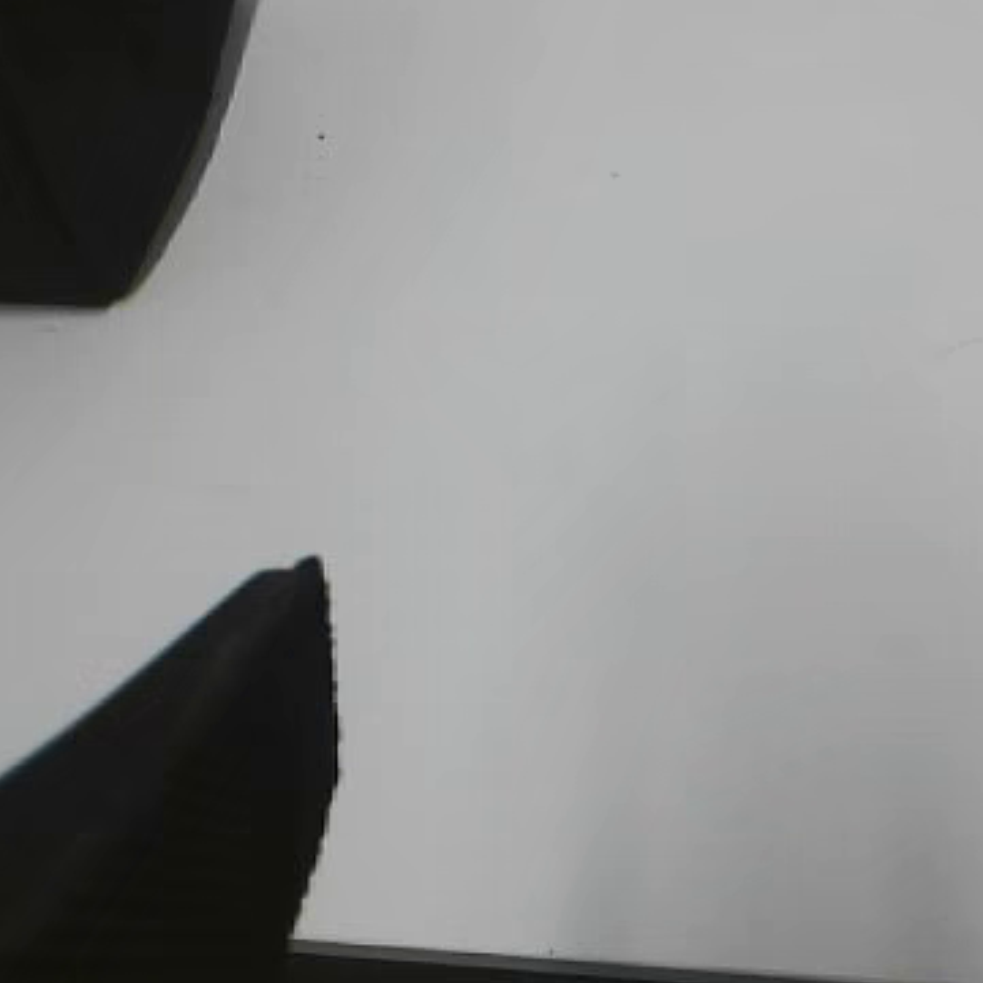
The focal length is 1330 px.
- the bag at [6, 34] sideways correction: 0.164m to the left.
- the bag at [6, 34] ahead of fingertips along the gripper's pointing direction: 0.250m.
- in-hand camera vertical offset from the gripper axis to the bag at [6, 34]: 0.015m up.
